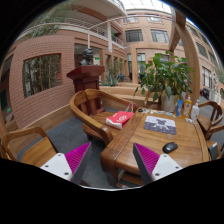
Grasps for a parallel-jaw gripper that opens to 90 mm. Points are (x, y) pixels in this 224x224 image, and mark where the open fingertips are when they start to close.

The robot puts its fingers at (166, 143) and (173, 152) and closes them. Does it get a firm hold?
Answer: Yes

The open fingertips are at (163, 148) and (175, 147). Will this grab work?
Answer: No

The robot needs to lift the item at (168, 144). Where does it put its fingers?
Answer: [[165, 143], [174, 152]]

